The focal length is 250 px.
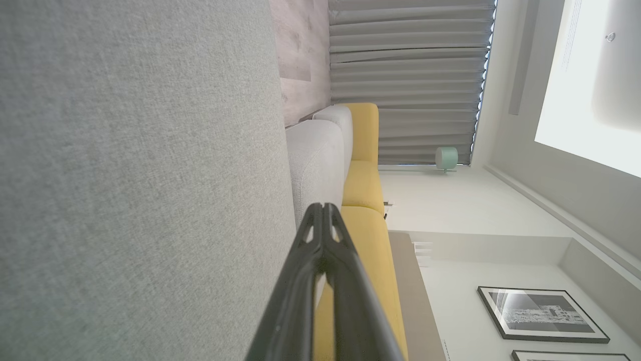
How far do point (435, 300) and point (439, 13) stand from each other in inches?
129.06

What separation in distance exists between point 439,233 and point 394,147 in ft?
6.38

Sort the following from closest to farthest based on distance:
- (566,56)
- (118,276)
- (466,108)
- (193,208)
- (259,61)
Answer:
(118,276)
(193,208)
(259,61)
(566,56)
(466,108)

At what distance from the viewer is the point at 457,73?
315.3 cm

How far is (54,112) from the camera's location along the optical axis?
0.09m

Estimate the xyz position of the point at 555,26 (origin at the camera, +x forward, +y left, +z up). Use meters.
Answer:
(2.272, -2.343, 1.633)

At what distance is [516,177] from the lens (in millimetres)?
2903

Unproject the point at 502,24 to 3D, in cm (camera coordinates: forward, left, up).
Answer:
(285.8, -222.7, 202.8)

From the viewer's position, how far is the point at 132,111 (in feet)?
0.39

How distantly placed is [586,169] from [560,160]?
311 mm

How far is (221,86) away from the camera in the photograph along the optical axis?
19.4 centimetres

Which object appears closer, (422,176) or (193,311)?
(193,311)

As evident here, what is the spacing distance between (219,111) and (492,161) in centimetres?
414.4

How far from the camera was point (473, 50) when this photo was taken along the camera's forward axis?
3.03 meters

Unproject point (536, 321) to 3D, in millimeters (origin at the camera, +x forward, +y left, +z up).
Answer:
(1452, -1349, -814)

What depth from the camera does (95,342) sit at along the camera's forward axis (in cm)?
10.3

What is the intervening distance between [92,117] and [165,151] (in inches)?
1.56

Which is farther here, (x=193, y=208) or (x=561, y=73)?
(x=561, y=73)

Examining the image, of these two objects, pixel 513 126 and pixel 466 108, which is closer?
pixel 513 126

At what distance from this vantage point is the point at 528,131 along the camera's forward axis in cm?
271.4

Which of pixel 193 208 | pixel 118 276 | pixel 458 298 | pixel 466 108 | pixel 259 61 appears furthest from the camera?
pixel 466 108

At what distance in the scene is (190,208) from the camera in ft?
0.52

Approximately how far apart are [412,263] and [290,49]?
1.63 m
